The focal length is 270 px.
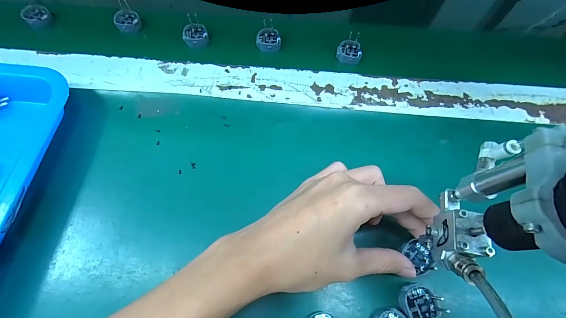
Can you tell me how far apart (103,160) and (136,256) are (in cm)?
9.9

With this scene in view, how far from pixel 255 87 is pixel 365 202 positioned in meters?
0.178

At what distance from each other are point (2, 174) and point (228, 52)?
0.255 m

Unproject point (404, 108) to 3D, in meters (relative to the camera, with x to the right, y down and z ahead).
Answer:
(0.127, -0.053, 0.286)

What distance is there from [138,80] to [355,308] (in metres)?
0.305

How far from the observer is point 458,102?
11.42 inches

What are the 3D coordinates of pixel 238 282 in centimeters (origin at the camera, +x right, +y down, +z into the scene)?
(-2.8, 7.7, 17.1)

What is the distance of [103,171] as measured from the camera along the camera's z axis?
0.254 metres

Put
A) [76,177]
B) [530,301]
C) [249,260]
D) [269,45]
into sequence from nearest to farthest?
[249,260] → [530,301] → [76,177] → [269,45]

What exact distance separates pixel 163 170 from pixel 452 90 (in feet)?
1.022

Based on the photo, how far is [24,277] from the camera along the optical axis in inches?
8.70

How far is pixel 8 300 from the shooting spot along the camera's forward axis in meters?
0.215

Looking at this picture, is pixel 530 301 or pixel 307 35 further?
pixel 307 35

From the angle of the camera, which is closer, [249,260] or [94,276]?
[249,260]

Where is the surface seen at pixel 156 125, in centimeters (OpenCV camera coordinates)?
(-12.6, -3.4, 27.1)

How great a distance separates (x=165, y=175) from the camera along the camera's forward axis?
0.253 meters

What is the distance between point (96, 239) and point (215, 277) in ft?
0.411

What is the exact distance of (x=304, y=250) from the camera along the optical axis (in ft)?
0.577

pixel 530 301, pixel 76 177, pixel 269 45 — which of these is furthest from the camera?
pixel 269 45

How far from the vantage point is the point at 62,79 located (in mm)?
258

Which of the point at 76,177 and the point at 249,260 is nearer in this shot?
the point at 249,260

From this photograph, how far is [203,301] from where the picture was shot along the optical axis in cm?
16.5

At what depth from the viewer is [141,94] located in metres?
0.283
